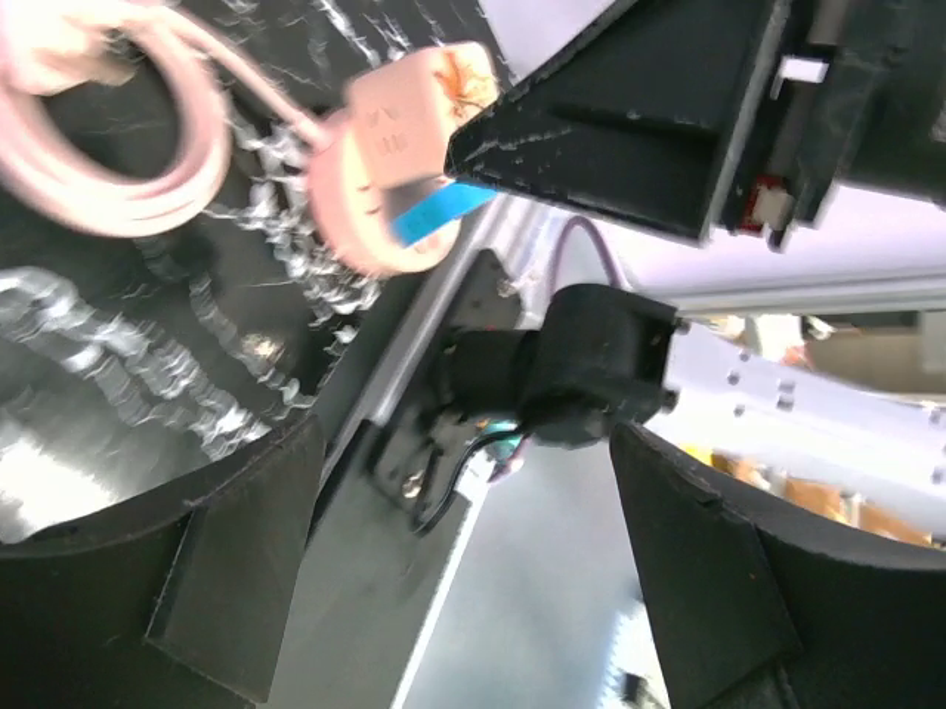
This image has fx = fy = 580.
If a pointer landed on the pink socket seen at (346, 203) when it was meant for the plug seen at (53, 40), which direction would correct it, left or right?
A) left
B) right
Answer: A) left
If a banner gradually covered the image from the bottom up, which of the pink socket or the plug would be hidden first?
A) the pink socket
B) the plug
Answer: A) the pink socket
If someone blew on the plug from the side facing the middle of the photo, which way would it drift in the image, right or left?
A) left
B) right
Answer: A) left
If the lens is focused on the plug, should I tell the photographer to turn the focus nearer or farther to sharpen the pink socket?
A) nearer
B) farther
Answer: B) farther
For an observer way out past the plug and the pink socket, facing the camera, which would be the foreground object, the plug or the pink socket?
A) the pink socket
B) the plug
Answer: A) the pink socket
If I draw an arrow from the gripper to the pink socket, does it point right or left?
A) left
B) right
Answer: A) left
